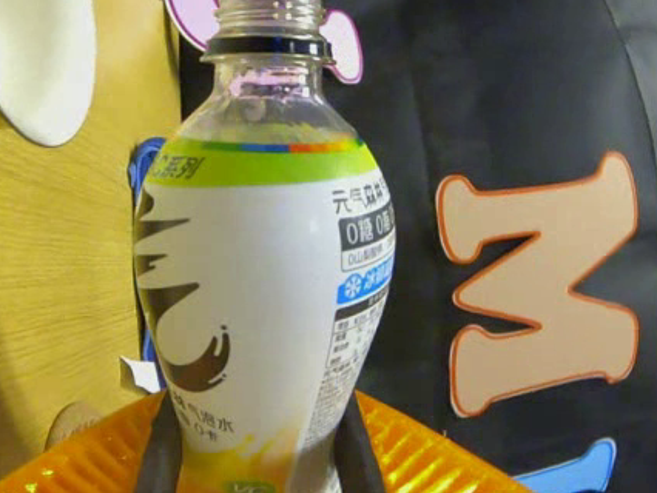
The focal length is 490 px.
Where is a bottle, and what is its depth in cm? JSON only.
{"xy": [264, 233], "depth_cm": 9.1}
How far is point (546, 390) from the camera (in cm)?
57.7
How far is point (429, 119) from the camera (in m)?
0.679
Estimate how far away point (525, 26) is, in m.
0.683
